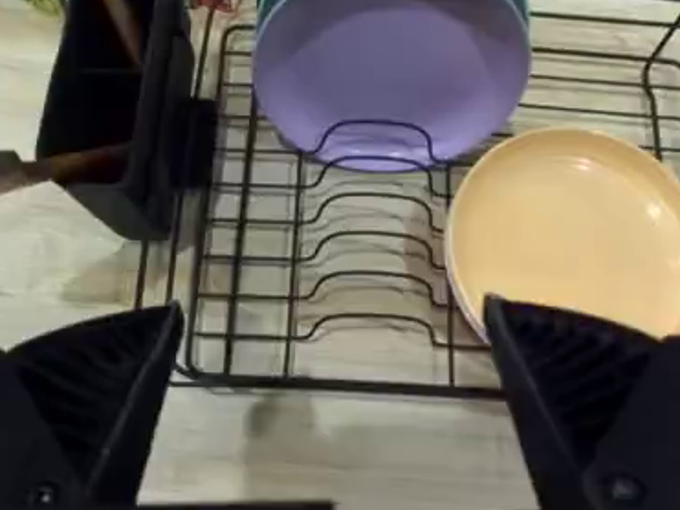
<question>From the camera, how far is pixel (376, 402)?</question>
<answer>approx. 452 mm</answer>
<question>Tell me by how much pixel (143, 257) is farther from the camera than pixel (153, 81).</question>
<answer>approx. 75 mm</answer>
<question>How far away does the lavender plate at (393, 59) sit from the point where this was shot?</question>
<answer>approx. 439 mm</answer>
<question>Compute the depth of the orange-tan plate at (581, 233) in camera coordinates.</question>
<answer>approx. 469 mm</answer>
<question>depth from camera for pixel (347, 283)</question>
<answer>approx. 477 mm</answer>
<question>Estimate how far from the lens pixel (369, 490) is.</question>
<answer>approx. 434 mm</answer>
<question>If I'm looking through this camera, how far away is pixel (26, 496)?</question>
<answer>approx. 113 mm</answer>
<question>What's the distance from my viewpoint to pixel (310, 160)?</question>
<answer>approx. 504 mm</answer>
